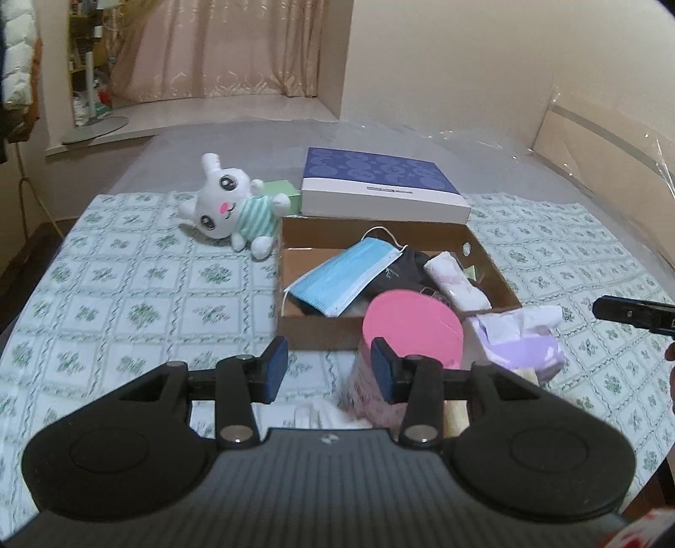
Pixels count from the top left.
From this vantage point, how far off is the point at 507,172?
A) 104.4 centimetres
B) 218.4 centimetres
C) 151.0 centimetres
A) 104.4 centimetres
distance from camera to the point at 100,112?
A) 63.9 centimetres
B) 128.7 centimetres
B) 128.7 centimetres
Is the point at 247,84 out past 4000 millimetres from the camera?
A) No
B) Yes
A) No
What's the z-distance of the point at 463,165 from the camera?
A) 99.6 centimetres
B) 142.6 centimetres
A) 99.6 centimetres
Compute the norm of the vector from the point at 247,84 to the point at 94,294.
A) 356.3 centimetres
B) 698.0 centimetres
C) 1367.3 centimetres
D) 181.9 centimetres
D) 181.9 centimetres
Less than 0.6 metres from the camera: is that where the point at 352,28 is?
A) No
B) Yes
A) No
